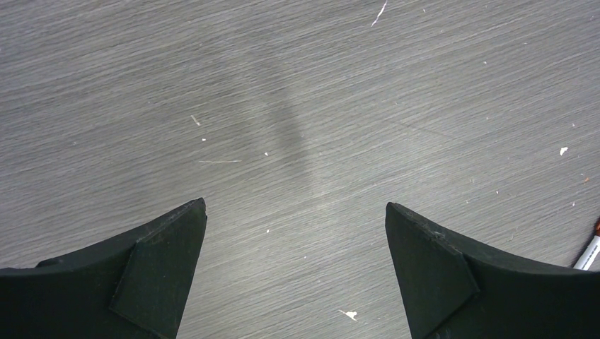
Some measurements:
**Find how much deeper point (337, 86) is than point (78, 263) in this image.**
About 20.2 cm

**Tell me how far into the scene point (43, 87) sits, measured from the camera.**
About 24.3 cm

**Camera-to-point (303, 267) range?**
About 30.0 cm

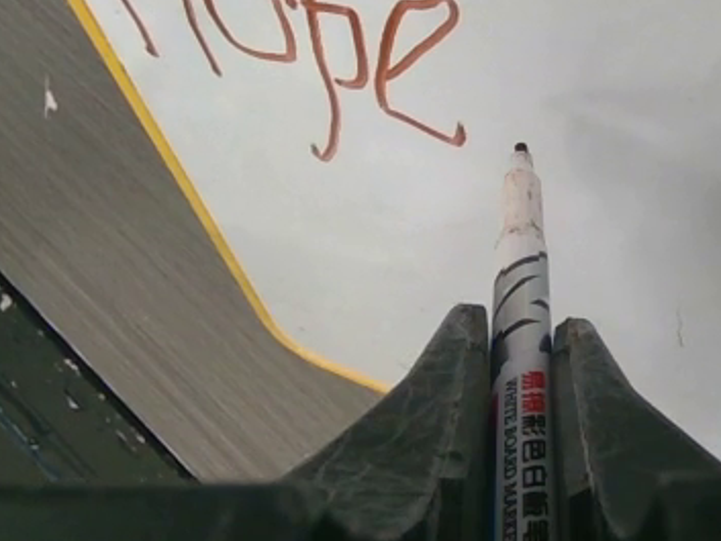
**Find how much deeper point (62, 197) is than point (654, 429) in this image.**
About 43.2 cm

**Tell me how far into the scene point (27, 80) sits, measured from the camera.**
About 52.3 cm

**Camera-to-point (693, 286) range?**
About 21.8 cm

